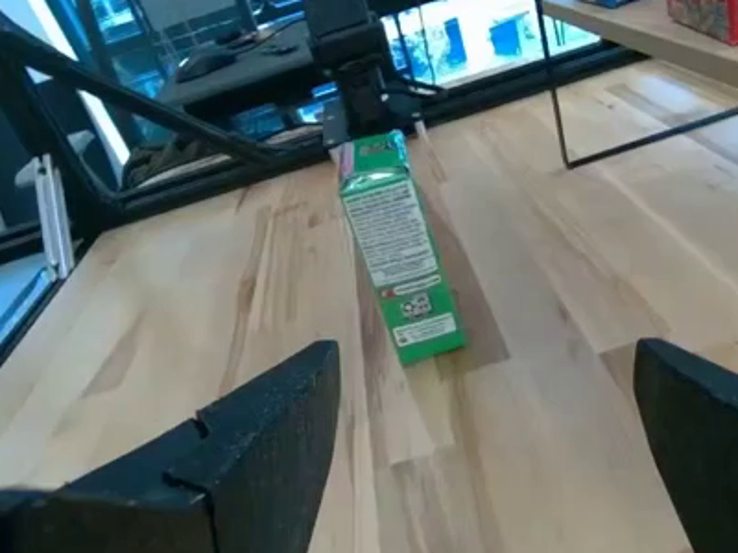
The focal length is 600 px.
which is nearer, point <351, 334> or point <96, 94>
point <351, 334>

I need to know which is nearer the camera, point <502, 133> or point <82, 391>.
point <82, 391>

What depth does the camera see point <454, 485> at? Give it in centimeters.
28.3

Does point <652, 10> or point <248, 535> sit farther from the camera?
point <652, 10>

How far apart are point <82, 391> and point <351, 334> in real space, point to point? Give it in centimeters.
21.2

